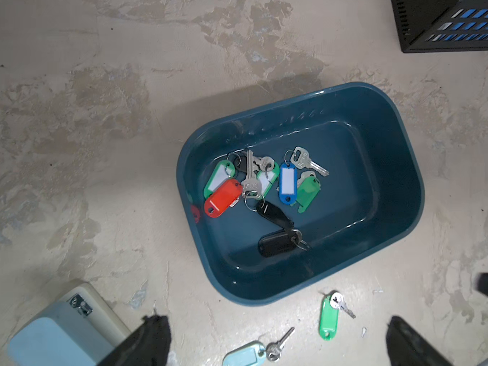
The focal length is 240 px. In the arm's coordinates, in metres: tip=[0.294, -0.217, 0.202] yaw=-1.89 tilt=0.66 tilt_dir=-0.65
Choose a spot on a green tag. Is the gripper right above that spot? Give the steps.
Green tag: at (225, 169)
Spot straight below the gripper: (239, 265)
Offset right in the image ≈ -0.018 m
Offset up in the image ≈ 0.099 m
Image right, in the arm's axes = (cos(yaw), sin(yaw)) = (cos(-1.89), sin(-1.89)) = (-0.314, -0.949)
Image up, in the arm's axes = (-sin(yaw), cos(yaw)) = (0.949, -0.314)
Move = offset right · image right + offset up · image up = -0.018 · (-0.314, -0.949) + 0.099 · (0.949, -0.314) = (0.100, -0.014) m
New position = tip + move = (0.294, -0.217) + (0.100, -0.014) = (0.394, -0.231) m
Length of the move = √(0.100² + (-0.014)²) = 0.101 m
Lined up (within 0.02 m)? 0.101 ≥ 0.02, so no
